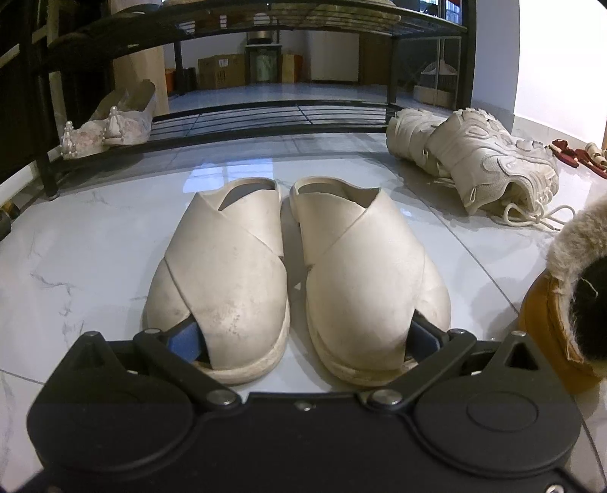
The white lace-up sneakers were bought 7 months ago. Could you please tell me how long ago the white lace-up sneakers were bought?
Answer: The white lace-up sneakers were bought 7 months ago.
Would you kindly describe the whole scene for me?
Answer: A pair of off-white shoes with crossed panels sits on a glossy, pale tiled floor, just in front of a black gripper. Behind them is a black metal rack, with white lace-up sneakers to the right and a pair of pale shoes with decorations on the left. A brown shoe with a fluffy lining is partly visible at the right edge, and some boxes can be seen in the background.
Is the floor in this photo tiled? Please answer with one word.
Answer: Yes
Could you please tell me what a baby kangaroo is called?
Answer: A joey
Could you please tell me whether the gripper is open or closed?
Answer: The gripper is open.
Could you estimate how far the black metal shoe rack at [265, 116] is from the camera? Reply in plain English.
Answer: 722 millimetres from the camera.
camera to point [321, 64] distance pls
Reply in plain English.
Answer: The camera is 2239 millimetres from point [321, 64].
